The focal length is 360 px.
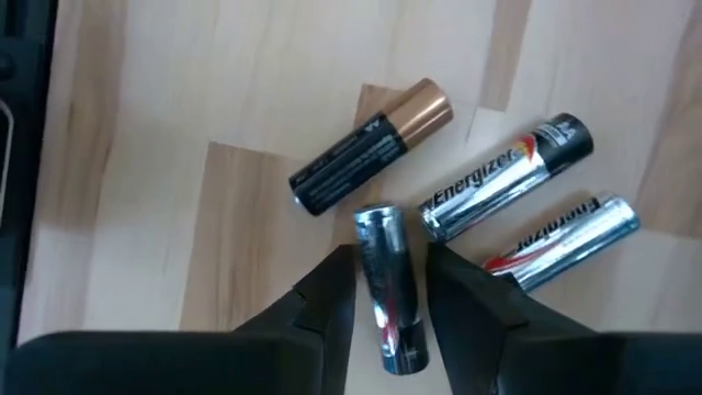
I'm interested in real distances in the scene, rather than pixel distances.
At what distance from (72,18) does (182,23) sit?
0.030m

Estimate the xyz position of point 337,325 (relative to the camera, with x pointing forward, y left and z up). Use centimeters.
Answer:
(7.5, 0.3, -2.6)

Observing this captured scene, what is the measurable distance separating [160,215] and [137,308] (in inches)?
1.13

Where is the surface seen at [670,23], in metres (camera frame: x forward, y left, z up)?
(0.083, -0.075, 0.042)

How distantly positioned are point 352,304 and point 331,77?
5.9 centimetres

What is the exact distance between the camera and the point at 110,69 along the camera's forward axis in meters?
0.095

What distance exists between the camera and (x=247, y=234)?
0.097 meters

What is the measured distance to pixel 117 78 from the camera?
95mm

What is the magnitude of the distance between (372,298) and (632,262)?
0.221 feet

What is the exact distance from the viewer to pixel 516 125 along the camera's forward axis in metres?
0.089

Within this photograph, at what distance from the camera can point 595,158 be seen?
0.289ft

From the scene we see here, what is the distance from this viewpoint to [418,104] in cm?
8.3

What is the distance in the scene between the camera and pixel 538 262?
0.286ft

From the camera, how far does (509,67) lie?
0.087 meters

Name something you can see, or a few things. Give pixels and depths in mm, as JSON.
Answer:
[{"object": "single silvery battery", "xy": [386, 279], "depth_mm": 89}]
